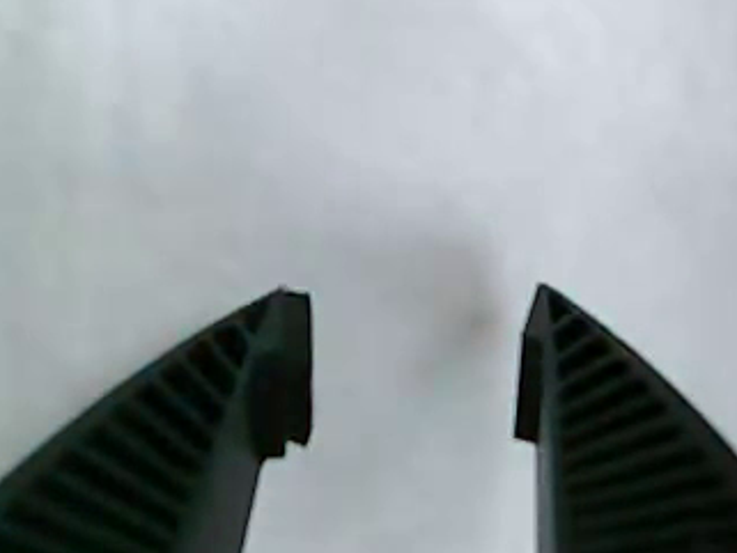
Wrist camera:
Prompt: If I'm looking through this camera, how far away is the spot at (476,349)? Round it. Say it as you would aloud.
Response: sixteen centimetres

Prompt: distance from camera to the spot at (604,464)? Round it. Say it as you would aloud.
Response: ten centimetres

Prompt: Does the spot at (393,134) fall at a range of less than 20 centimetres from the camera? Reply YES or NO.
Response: YES

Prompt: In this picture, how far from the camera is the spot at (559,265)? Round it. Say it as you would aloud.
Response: sixteen centimetres

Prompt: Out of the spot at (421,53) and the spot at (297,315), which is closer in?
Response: the spot at (297,315)

